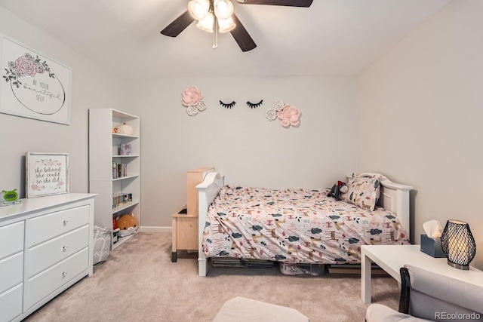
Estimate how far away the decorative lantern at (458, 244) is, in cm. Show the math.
Endpoints: (458, 220), (458, 268)
Physical size ~ 29.3 cm
Size in the image = 268 - 220 = 48 px
Focal length ~ 200 px
Depth = focal length * physical size / size in the image = 200 * 29.3 / 48 = 122.1 cm
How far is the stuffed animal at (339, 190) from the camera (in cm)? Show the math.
Endpoints: (344, 182), (332, 197)
Physical size ~ 24.6 cm
Size in the image = sqrt((344 - 332)**2 + (197 - 182)**2) = 19 px
Depth = focal length * physical size / size in the image = 200 * 24.6 / 19 = 258.9 cm
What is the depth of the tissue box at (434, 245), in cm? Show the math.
Endpoints: (420, 234), (445, 257)
Physical size ~ 22.8 cm
Size in the image = sqrt((445 - 420)**2 + (257 - 234)**2) = 34 px
Depth = focal length * physical size / size in the image = 200 * 22.8 / 34 = 134.1 cm
